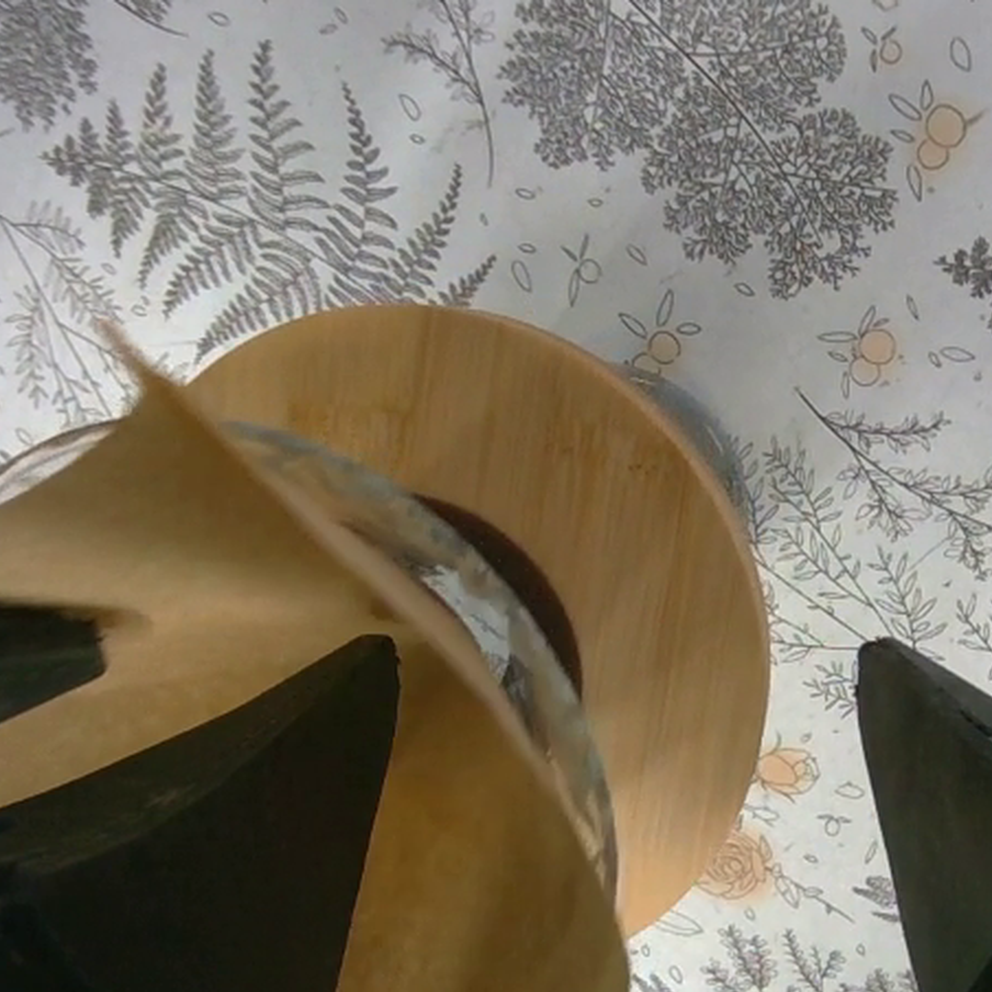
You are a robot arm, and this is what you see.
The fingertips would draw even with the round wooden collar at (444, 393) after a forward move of 3.0 centimetres.
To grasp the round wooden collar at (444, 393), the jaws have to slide left.
